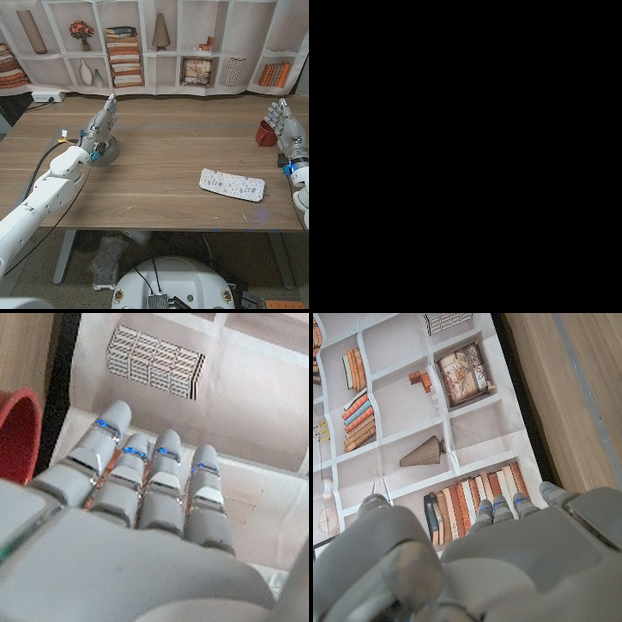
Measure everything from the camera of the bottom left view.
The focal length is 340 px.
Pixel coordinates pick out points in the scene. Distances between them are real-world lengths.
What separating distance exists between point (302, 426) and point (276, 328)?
150 mm

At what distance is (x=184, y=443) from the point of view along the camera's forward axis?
1.735ft

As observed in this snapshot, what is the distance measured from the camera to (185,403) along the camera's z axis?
50.4 cm

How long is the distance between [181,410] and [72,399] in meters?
0.157

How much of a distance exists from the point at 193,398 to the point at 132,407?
0.091 meters

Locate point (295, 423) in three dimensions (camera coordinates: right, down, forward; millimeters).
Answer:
(231, -65, 516)

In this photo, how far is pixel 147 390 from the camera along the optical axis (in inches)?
19.78

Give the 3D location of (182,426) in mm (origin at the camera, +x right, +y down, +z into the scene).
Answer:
(46, -58, 518)

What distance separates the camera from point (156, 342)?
488 mm

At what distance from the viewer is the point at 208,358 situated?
1.617 ft

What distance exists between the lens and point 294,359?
0.497m

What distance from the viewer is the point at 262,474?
0.544m

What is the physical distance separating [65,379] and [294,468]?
0.390 metres

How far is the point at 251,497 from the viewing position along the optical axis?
21.85 inches

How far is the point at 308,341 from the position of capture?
493 mm

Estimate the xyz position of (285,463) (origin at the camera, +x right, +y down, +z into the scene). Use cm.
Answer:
(22.0, -0.5, 53.6)

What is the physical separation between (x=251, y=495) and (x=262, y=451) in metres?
0.073

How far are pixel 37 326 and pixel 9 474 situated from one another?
25.9 cm
